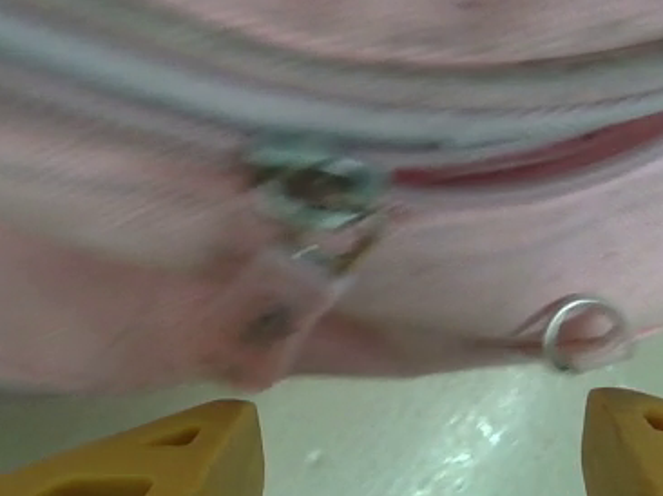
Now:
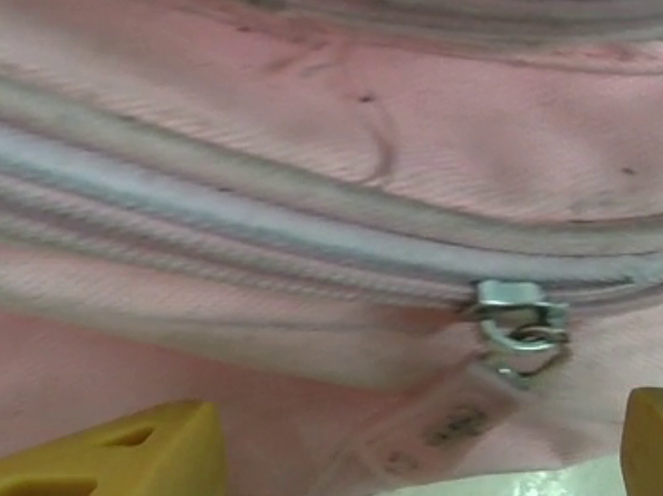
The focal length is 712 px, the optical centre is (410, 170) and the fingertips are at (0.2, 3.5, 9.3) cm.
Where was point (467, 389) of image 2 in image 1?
[272, 277]
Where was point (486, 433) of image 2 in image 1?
[300, 330]
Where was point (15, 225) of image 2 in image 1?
out of view
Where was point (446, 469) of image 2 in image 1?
[266, 371]
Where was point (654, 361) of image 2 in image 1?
[508, 272]
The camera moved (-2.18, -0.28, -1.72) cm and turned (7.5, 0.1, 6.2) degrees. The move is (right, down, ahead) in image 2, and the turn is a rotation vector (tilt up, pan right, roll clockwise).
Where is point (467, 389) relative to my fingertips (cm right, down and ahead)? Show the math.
Same point in image 1: (272, 277)
Lens distortion: small
Without the rotation = (272, 277) rotated by (-7.5, -0.1, -6.2) degrees = (284, 390)
Parallax in x = 284 - 467 = -183 px
Pixels from centre = 284 - 410 = -126 px
Depth = (focal length * move right - pixels from centre * move ahead) / parallax = (712 * (-2.18) - (-126) * (-1.72)) / (-183) = (-1552.16 - 216.72) / (-183) = -1768.88 / (-183) = 9.7 cm
Right of the camera = (x - centre x) * depth / focal length = (467 - 410) * 9.7 / 712 = 0.8 cm
Down from the camera = (y - centre y) * depth / focal length = (389 - 170) * 9.7 / 712 = 3.0 cm
From the fingertips = (right, down, depth) - fingertips = (0.8, 3.0, 9.7) - (0.2, 3.5, 9.3) = (0.6, -0.5, 0.4) cm
Between the fingers? maybe
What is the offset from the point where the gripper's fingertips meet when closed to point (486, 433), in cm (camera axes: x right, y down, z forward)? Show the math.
Same point in image 1: (300, 330)
Lens distortion: small
Without the rotation = (300, 330) rotated by (-7.5, -0.1, -6.2) degrees = (318, 443)
Parallax in x = 318 - 486 = -168 px
Pixels from centre = 318 - 410 = -92 px
Depth = (focal length * move right - pixels from centre * move ahead) / parallax = (712 * (-2.18) - (-92) * (-1.72)) / (-168) = (-1552.16 - 158.24) / (-168) = -1710.4 / (-168) = 10.2 cm
Right of the camera = (x - centre x) * depth / focal length = (486 - 410) * 10.2 / 712 = 1.1 cm
Down from the camera = (y - centre y) * depth / focal length = (433 - 170) * 10.2 / 712 = 3.8 cm
From the fingertips = (right, down, depth) - fingertips = (1.1, 3.8, 10.2) - (0.2, 3.5, 9.3) = (0.9, 0.3, 0.9) cm
Between the fingers? maybe
